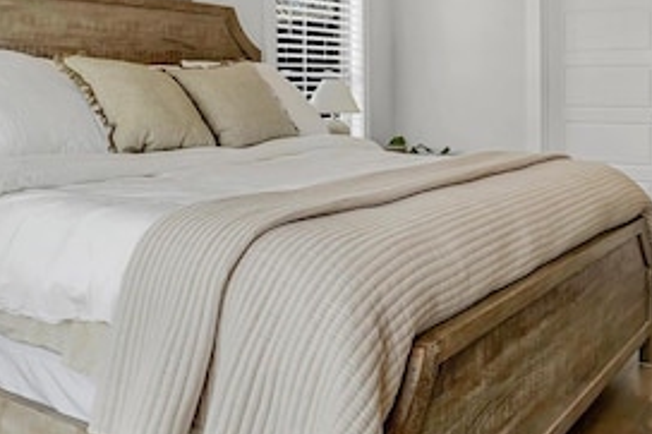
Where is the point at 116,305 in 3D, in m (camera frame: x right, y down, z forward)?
(-0.41, 0.17, 1.57)

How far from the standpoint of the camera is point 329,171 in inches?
95.2

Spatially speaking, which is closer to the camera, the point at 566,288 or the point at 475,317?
the point at 475,317

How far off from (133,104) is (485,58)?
279cm

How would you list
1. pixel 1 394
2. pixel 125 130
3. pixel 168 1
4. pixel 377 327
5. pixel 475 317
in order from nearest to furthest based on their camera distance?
1. pixel 377 327
2. pixel 475 317
3. pixel 1 394
4. pixel 125 130
5. pixel 168 1

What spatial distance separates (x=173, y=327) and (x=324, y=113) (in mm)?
2909

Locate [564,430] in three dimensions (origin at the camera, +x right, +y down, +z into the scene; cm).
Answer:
(64, 56, 209)

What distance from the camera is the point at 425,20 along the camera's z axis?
508 cm

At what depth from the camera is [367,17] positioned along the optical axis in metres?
4.98

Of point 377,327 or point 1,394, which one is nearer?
point 377,327

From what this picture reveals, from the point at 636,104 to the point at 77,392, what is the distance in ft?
12.0

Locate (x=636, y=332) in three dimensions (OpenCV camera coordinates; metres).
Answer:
(1.09, 0.40, 2.69)

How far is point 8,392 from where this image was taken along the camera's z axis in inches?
77.8

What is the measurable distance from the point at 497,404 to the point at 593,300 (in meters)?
0.68

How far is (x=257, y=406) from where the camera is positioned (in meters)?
1.37

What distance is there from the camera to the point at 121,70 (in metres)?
2.82

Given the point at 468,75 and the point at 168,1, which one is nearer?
the point at 168,1

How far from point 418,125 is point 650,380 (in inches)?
110

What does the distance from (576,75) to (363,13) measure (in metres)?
1.42

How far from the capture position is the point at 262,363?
1.36 m

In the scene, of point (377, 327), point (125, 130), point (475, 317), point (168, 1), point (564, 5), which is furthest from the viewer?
point (564, 5)

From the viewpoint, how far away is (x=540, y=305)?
74.6 inches

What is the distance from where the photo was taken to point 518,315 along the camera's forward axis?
5.86ft
